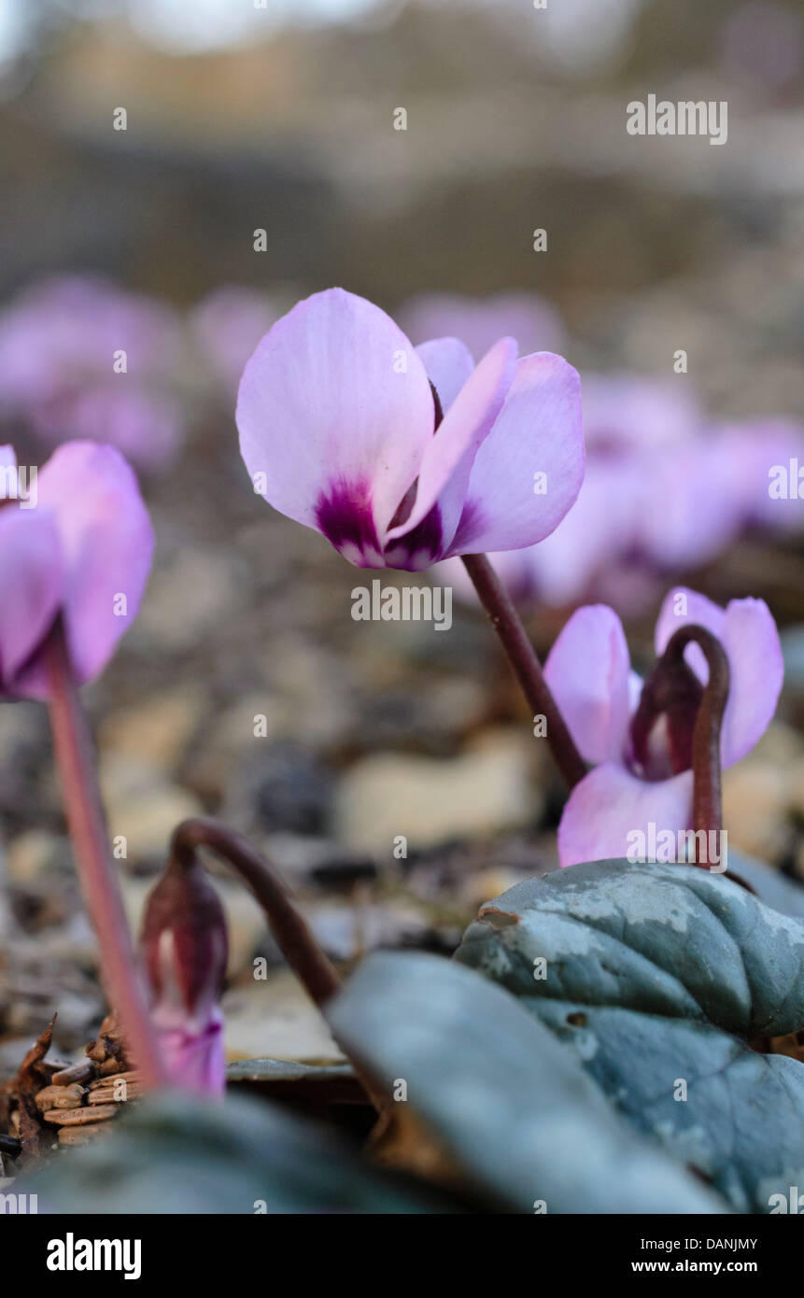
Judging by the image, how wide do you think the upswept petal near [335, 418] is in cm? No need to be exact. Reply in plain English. 1 cm or so.
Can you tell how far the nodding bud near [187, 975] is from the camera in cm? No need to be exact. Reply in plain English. Maybe 11 cm.
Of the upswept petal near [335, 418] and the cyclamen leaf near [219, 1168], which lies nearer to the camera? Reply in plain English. The cyclamen leaf is closer to the camera.
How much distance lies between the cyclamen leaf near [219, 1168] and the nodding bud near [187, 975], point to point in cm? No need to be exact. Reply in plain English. It's about 2 cm.
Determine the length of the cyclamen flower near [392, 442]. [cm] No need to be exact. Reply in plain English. It's about 2 cm long.
